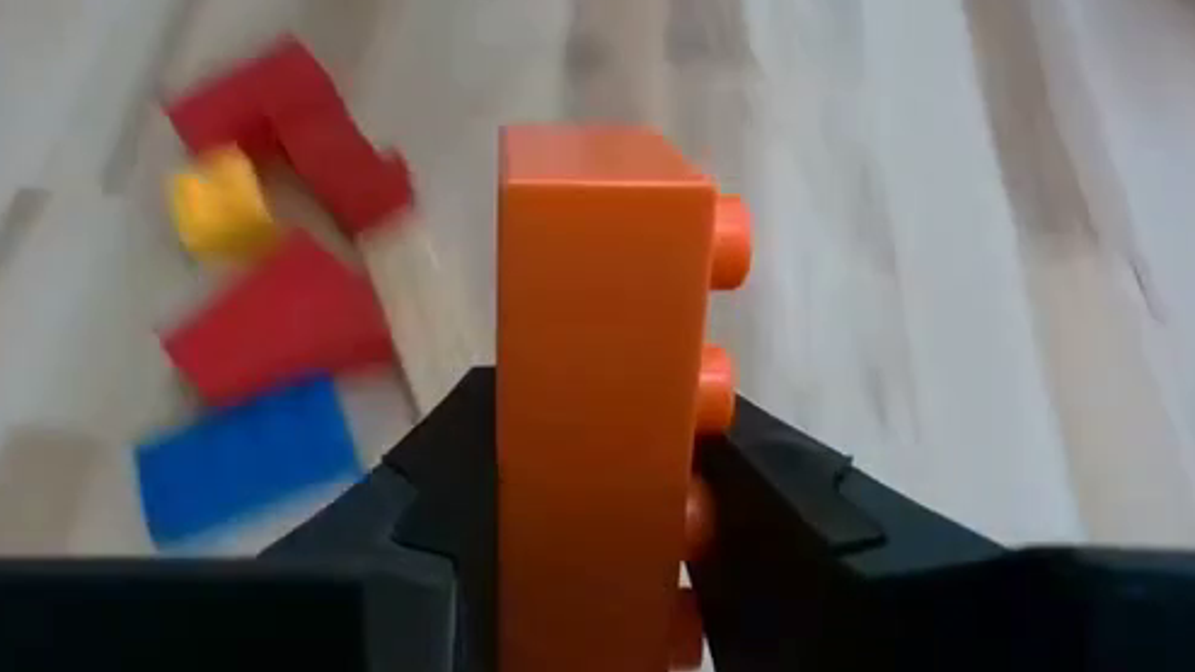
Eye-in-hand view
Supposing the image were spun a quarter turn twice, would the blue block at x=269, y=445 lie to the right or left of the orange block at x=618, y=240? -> right
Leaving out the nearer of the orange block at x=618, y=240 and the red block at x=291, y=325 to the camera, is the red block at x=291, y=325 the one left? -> yes
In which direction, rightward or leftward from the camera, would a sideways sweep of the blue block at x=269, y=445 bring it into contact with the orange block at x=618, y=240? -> rightward
